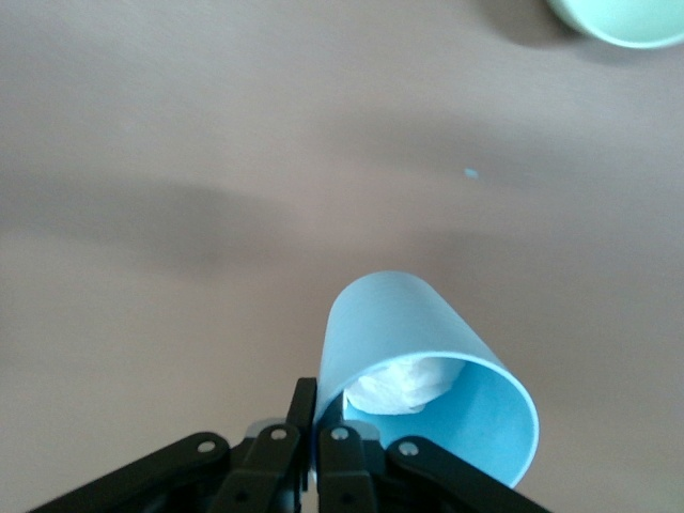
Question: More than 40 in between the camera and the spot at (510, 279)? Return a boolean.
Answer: False

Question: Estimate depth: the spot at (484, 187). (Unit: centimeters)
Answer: About 33.0 cm

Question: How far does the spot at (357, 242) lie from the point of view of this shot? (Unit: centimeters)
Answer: About 34.3 cm

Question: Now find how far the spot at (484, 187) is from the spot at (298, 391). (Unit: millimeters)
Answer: About 245 mm

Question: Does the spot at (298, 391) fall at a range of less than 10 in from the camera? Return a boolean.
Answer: True

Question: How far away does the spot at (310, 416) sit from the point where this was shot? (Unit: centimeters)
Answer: About 13.4 cm

